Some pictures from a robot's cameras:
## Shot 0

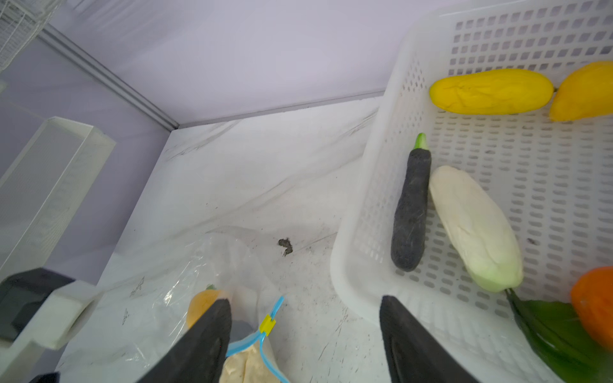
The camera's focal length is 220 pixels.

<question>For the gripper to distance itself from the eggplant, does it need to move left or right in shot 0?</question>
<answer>Left.</answer>
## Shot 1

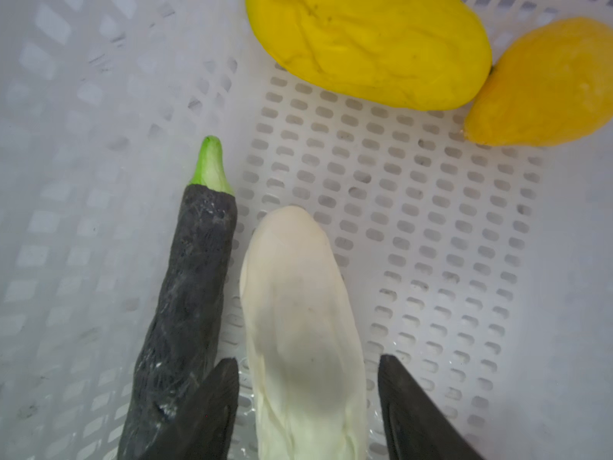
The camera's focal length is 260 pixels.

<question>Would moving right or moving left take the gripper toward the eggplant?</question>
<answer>Left.</answer>
